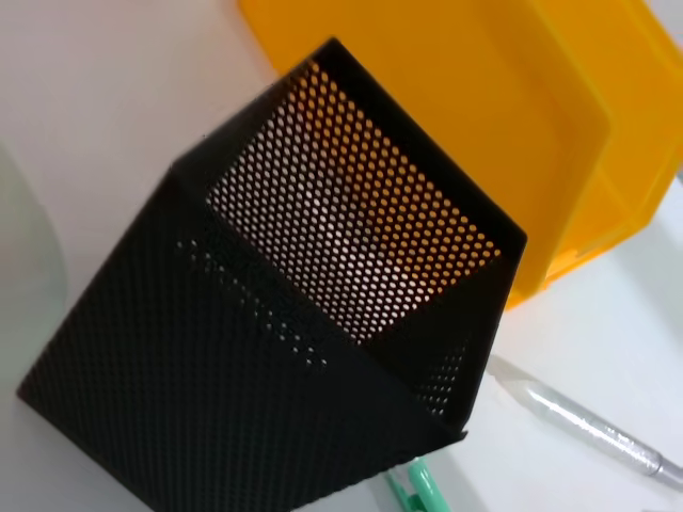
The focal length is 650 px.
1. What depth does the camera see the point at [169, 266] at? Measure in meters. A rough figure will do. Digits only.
0.12
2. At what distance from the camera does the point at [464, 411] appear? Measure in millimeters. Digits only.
129
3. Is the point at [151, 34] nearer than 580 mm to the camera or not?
yes
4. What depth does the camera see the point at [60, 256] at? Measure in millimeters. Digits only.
212
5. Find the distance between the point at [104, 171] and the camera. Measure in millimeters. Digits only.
238
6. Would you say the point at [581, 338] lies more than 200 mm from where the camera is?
yes
